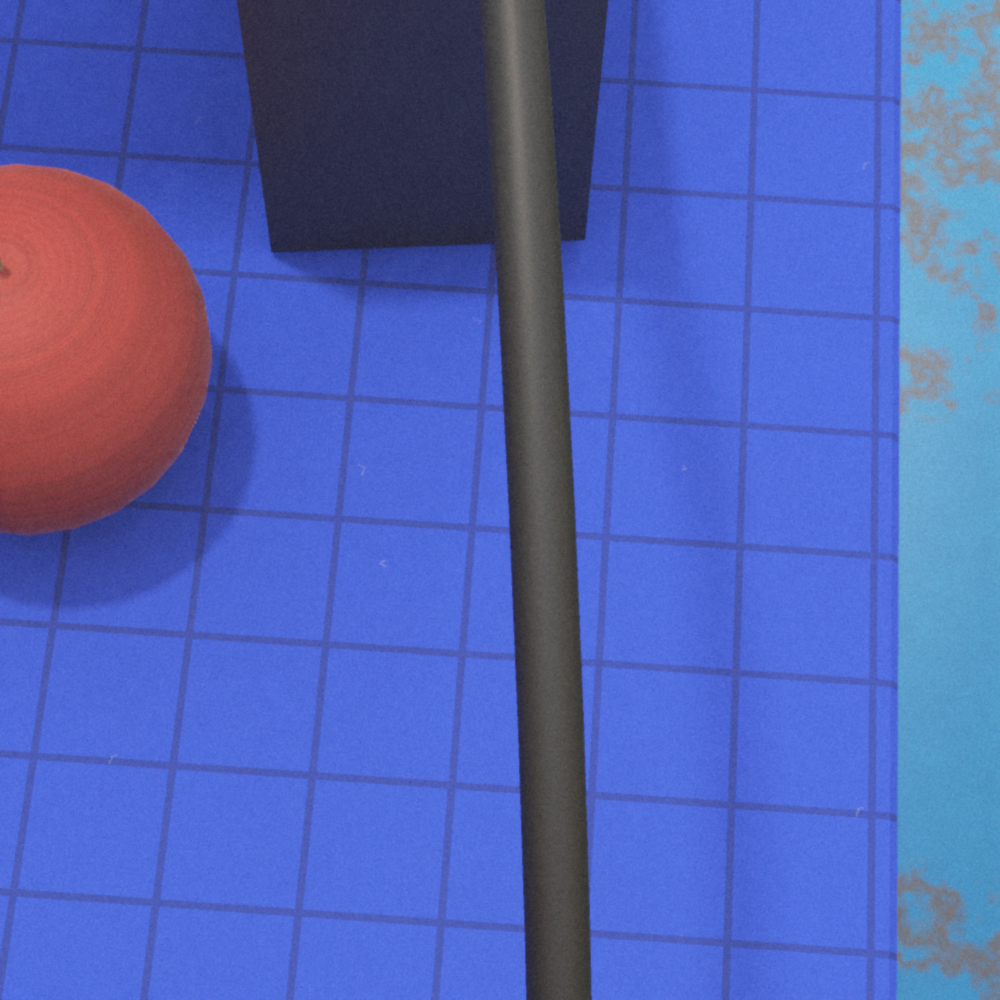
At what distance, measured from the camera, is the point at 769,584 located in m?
0.576

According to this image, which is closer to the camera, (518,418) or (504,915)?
(518,418)

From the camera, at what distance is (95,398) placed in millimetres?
522

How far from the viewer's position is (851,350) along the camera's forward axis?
600mm

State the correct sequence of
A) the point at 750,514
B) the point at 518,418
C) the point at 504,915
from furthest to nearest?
the point at 750,514 → the point at 504,915 → the point at 518,418

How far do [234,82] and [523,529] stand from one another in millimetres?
310

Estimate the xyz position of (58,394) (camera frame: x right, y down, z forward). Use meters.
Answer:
(-0.091, -0.022, 0.519)

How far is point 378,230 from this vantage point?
599 millimetres

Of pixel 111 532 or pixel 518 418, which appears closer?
pixel 518 418

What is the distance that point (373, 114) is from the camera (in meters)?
0.552

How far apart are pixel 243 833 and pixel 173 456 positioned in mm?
84

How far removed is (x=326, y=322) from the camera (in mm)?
601

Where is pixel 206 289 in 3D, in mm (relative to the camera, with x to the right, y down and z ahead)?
(-71, -51, 604)

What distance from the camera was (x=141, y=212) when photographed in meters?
0.547

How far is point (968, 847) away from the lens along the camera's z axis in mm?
1283

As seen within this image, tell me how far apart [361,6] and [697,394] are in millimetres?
134

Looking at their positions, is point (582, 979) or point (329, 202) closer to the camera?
point (582, 979)

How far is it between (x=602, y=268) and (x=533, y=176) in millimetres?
260

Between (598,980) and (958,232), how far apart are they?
95.4 cm

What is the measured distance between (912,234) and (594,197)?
84.0cm

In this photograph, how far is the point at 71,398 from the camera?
0.520 metres

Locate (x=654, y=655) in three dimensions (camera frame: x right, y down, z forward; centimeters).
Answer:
(3.5, 3.5, 56.8)

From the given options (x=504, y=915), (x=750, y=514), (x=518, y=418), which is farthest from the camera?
(x=750, y=514)
